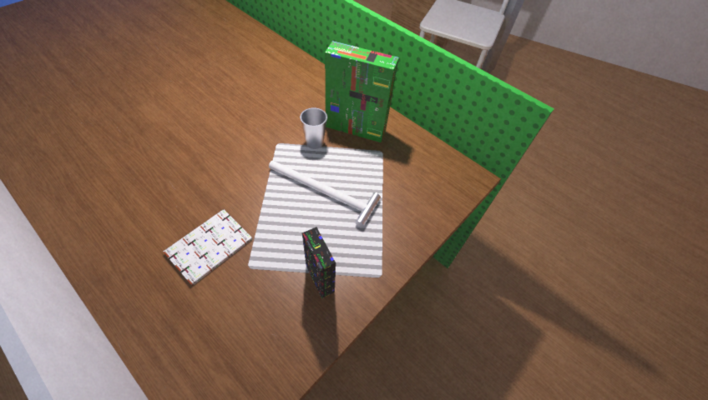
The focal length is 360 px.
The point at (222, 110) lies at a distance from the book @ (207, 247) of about 52.9 centimeters.
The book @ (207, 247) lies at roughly 92.6 centimeters from the camera.
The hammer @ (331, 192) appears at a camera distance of 103.1 centimeters.
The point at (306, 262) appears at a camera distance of 88.7 centimeters.
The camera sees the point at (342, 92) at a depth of 107.1 centimeters.
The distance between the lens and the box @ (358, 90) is 104.7 centimeters.
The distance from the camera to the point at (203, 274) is 88.5 centimeters.
